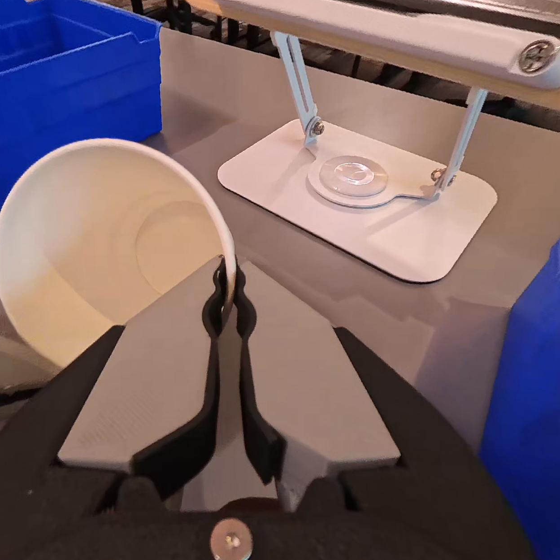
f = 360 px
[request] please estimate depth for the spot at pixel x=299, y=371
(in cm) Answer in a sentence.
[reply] From where the picture was taken, the spot at pixel x=299, y=371 is about 8.2 cm away.
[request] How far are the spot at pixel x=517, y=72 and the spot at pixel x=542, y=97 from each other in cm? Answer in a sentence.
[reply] The actual distance between the spot at pixel x=517, y=72 and the spot at pixel x=542, y=97 is close to 2.5 cm.
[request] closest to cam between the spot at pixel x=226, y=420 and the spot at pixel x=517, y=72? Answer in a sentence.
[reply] Out of the spot at pixel x=226, y=420 and the spot at pixel x=517, y=72, closest to the camera is the spot at pixel x=517, y=72.
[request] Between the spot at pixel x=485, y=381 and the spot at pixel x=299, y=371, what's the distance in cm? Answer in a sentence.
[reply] The real-world distance between the spot at pixel x=485, y=381 and the spot at pixel x=299, y=371 is approximately 20.1 cm.
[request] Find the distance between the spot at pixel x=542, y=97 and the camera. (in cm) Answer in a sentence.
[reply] The spot at pixel x=542, y=97 appears at a camera distance of 19.1 cm.
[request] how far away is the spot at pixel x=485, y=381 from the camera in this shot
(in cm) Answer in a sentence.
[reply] The range from the camera to the spot at pixel x=485, y=381 is 23.9 cm.
